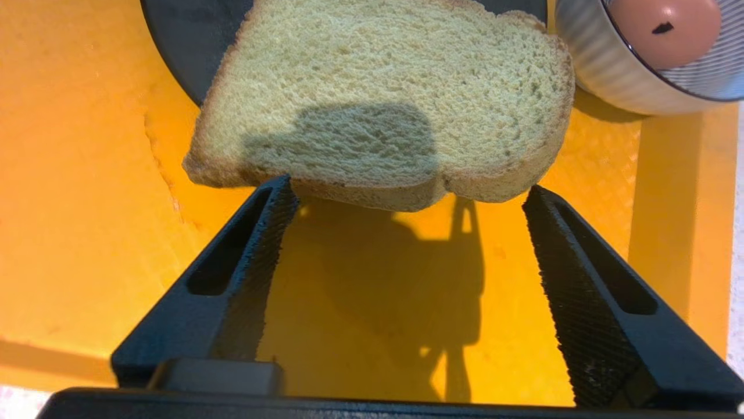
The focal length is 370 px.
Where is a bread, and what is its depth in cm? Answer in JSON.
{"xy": [396, 99], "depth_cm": 12.6}
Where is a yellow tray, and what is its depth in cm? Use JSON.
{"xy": [411, 320], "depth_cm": 18.1}
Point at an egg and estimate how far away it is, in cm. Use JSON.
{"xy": [670, 28], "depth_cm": 18.9}
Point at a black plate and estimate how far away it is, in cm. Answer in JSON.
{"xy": [192, 25], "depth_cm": 16.4}
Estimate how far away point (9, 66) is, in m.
0.16
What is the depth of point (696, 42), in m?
0.19
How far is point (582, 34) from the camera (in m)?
0.18
